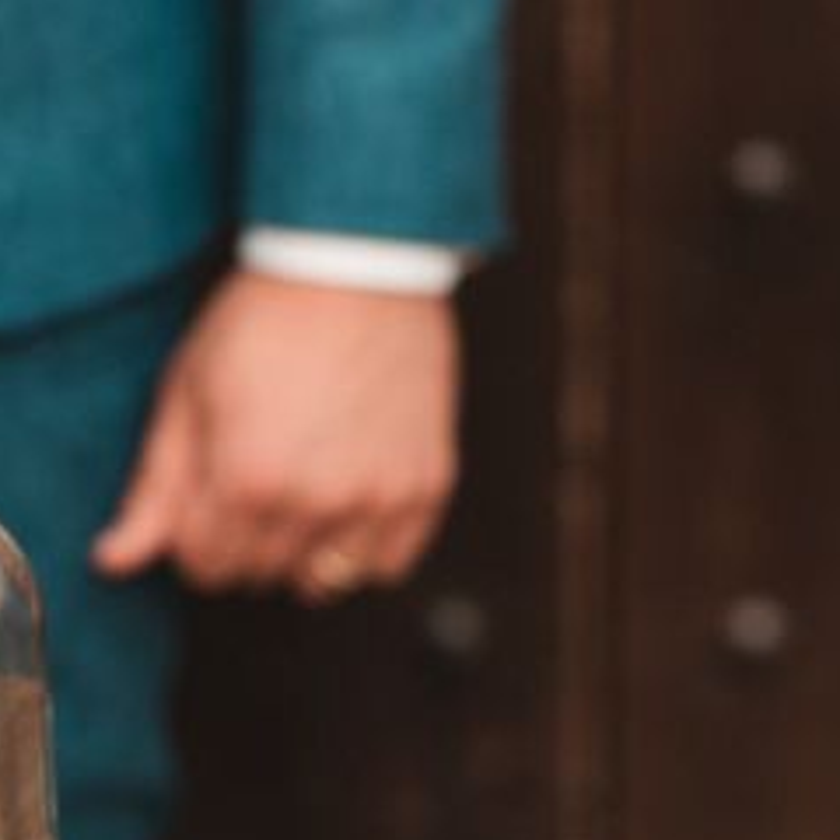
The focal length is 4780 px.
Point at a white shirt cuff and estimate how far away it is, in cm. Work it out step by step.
Position in the image: (351, 260)
Endpoints: (239, 246), (463, 271)
Span in the image = √((463 - 239)² + (271 - 246)²) = 225 px
Real span ≈ 7.6 cm
Distance from the camera = focal length × real span / span in the image = 4780 × 7.6 / 225 = 161.5 cm
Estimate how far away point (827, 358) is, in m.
2.013
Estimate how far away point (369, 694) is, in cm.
205.4
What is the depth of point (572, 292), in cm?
199.7
